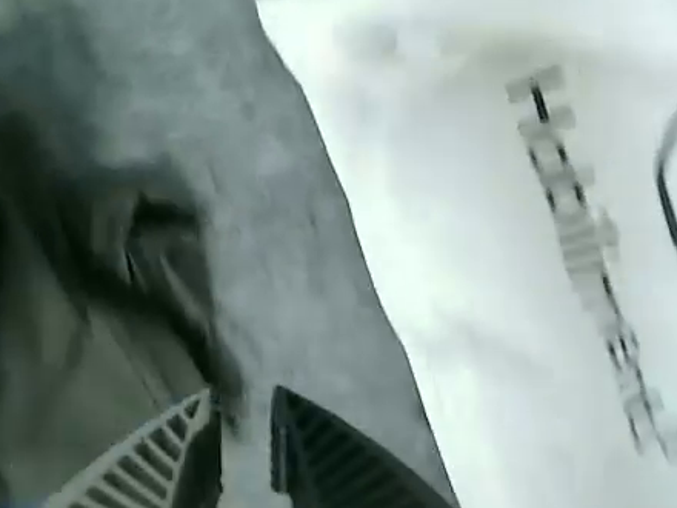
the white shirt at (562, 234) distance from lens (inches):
9.5
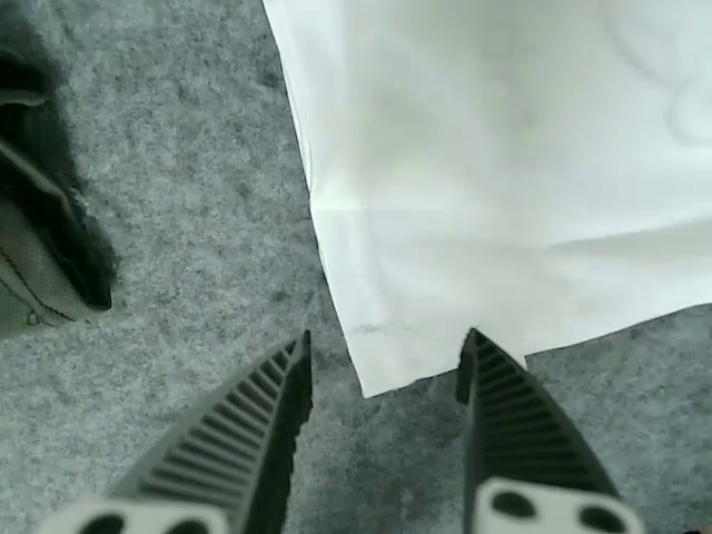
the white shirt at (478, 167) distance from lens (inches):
6.3
